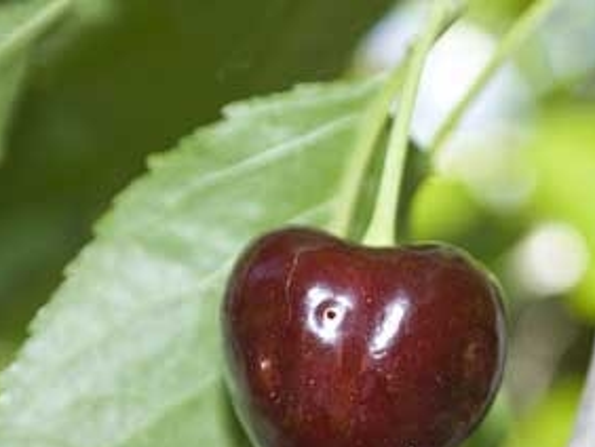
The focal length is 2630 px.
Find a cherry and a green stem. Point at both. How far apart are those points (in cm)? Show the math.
Cherry: at (359, 357), depth ≈ 22.3 cm
Green stem: at (363, 152), depth ≈ 25.1 cm
Difference in the image plane ≈ 1.9 cm
Depth difference = 25.1 - 22.3 = 2.8 cm
Total distance = √(difference in the image plane² + depth difference²) = √(1.9² + 2.8²) = 3.4 cm
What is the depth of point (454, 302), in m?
0.223
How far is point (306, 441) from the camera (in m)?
0.225
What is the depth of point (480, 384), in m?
0.226
